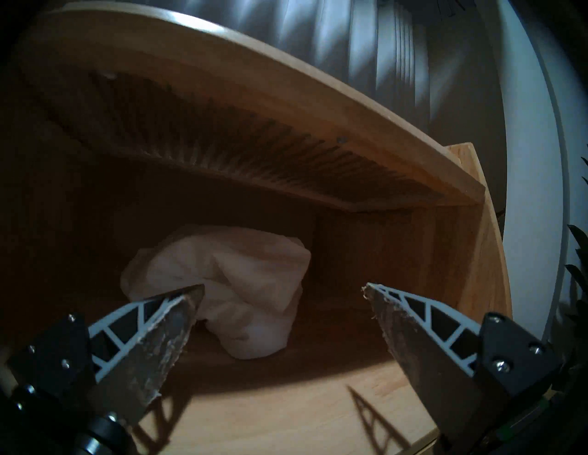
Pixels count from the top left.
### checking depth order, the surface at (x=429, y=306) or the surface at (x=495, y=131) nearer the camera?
the surface at (x=429, y=306)

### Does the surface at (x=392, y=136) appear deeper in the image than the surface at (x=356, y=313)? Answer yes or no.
no

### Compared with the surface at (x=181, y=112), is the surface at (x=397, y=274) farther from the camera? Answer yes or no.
yes

